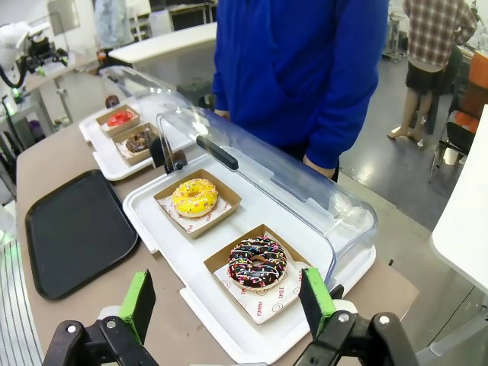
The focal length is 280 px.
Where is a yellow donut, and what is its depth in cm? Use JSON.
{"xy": [195, 196], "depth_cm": 55.2}
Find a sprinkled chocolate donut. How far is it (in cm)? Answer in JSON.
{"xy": [267, 274], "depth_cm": 41.0}
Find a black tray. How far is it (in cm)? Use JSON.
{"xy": [80, 232], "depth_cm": 54.0}
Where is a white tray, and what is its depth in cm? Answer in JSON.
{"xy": [114, 167], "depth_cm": 69.0}
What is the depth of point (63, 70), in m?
1.71
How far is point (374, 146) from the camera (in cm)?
210.3
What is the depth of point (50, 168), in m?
0.73
